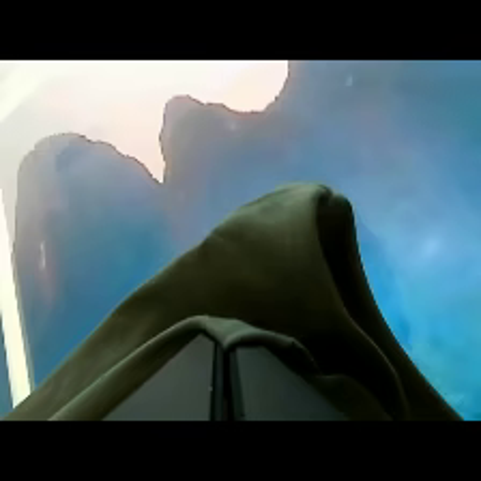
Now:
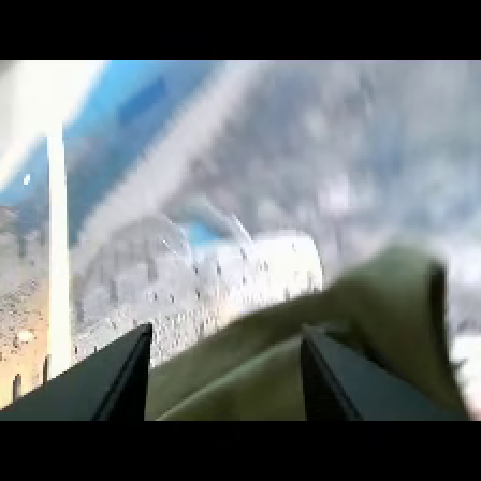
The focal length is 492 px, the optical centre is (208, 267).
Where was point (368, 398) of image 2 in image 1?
on the gripper
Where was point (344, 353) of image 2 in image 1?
on the gripper
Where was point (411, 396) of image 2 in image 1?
on the gripper
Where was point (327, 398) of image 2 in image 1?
on the gripper
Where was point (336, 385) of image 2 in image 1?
on the gripper
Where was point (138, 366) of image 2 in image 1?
on the gripper
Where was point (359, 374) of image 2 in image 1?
on the gripper
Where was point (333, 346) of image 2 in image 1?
on the gripper
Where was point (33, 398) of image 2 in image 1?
on the gripper
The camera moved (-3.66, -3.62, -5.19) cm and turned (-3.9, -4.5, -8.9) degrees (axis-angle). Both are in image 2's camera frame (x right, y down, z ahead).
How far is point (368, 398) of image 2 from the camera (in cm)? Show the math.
Same point in image 1: it moves with the camera, so can't triangulate
Estimated depth: about 11.4 cm
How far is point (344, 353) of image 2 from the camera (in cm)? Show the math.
Same point in image 1: it moves with the camera, so can't triangulate
Estimated depth: about 14.1 cm
